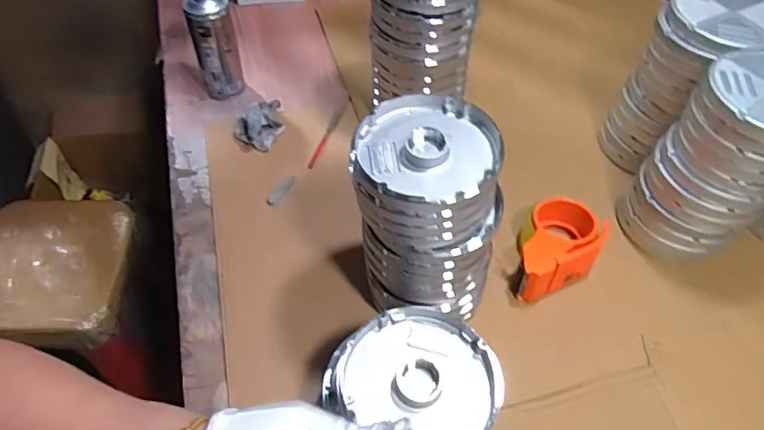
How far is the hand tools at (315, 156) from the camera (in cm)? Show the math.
Edges: (350, 102), (268, 205)
Actual span ≈ 19.3 cm
Apparent span = √((350 - 268)² + (205 - 102)²) = 132 px
Focal length ≈ 550 px
Distance = focal length · actual span / apparent span = 550 · 19.3 / 132 = 80.4 cm
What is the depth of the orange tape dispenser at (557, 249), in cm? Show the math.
Edges: (552, 197), (551, 293)
Actual span ≈ 11.9 cm
Apparent span = √((552 - 551)² + (293 - 197)²) = 96 px
Distance = focal length · actual span / apparent span = 550 · 11.9 / 96 = 68.2 cm
